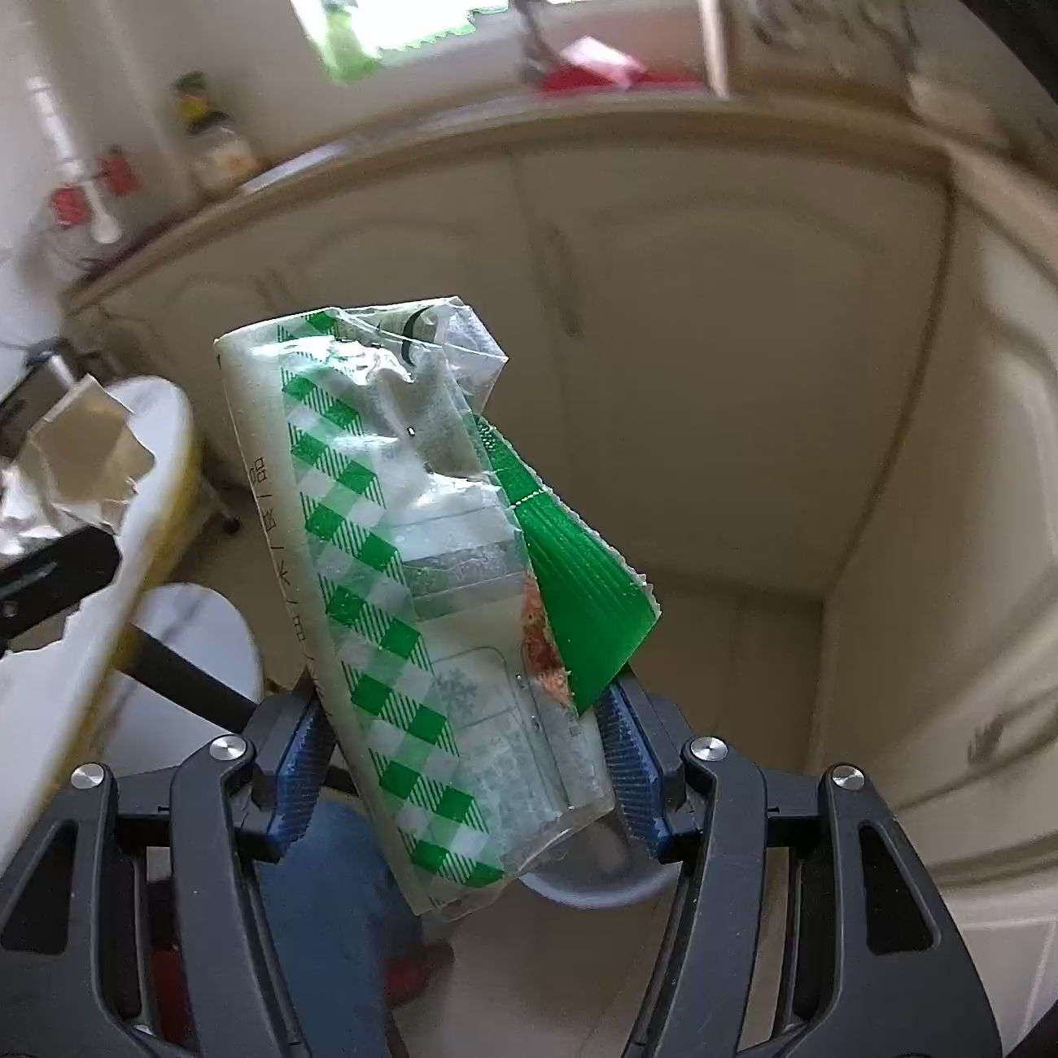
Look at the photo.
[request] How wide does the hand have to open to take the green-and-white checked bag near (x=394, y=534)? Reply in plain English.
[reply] About 4.6 cm.
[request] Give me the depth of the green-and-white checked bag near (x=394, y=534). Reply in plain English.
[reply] Close to 9.4 cm.
